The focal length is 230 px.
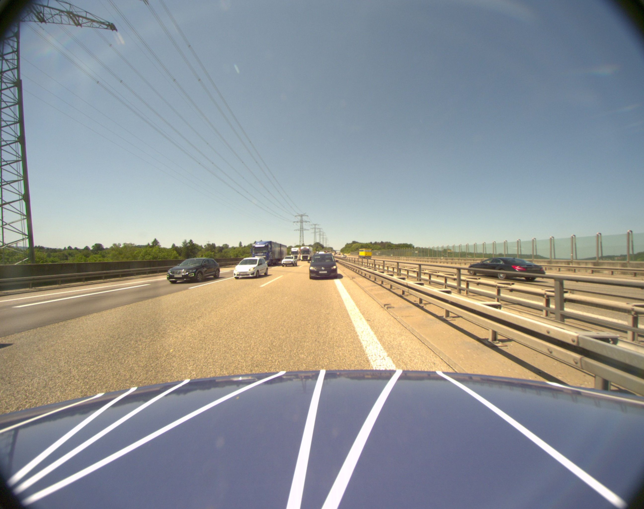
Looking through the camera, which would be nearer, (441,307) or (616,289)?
(441,307)

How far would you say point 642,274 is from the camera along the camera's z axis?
16999 millimetres

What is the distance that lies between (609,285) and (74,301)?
2198 centimetres

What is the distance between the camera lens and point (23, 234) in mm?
30190

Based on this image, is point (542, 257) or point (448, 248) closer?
point (542, 257)

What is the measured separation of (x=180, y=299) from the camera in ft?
30.0

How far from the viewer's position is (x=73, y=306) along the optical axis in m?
8.39

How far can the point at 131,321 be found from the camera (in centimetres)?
617

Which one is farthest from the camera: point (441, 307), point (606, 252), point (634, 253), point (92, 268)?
point (606, 252)

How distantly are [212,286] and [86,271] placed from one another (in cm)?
1059

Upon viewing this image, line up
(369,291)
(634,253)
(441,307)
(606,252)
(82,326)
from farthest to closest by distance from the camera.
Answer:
(606,252)
(634,253)
(369,291)
(82,326)
(441,307)

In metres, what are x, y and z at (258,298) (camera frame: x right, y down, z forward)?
(-2.58, 1.64, 9.02)

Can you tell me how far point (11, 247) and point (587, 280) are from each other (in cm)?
5291

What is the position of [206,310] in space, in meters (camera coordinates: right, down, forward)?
(-3.70, 1.69, 7.19)

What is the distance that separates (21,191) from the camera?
29.8m

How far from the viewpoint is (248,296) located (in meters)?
9.41

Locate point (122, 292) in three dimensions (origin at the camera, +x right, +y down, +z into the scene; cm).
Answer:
(-1014, 181, 1143)

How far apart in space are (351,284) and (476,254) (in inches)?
1287

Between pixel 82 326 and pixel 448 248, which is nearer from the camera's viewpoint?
pixel 82 326

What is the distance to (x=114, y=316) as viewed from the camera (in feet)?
21.9

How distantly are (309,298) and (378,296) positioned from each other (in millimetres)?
2559

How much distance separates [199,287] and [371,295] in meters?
9.59

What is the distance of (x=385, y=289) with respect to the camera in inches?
375
